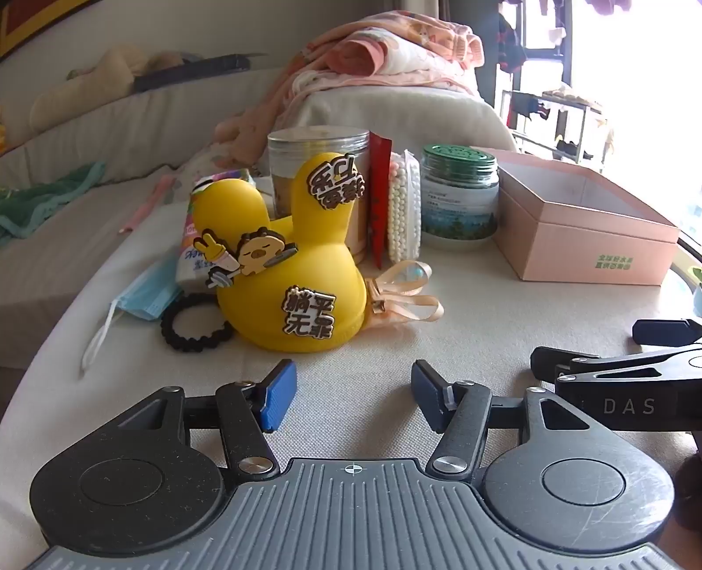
| the pink box at x=585, y=228 depth estimate | 211 millimeters |
| the point at x=349, y=192 observed depth | 149 millimeters |
| the point at x=152, y=98 distance to camera | 749 millimeters |
| measured distance the pink box at x=585, y=228 to the point at x=349, y=192 | 196 millimeters |
